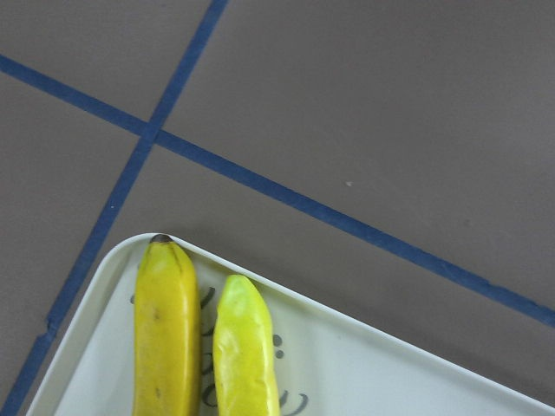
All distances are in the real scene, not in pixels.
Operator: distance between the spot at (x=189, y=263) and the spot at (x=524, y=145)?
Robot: 22.1 centimeters
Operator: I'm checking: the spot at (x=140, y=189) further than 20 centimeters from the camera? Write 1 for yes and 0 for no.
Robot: 1
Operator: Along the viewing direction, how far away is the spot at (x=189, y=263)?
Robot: 22.7 centimeters
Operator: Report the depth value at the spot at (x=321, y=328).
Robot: 24.5 centimeters
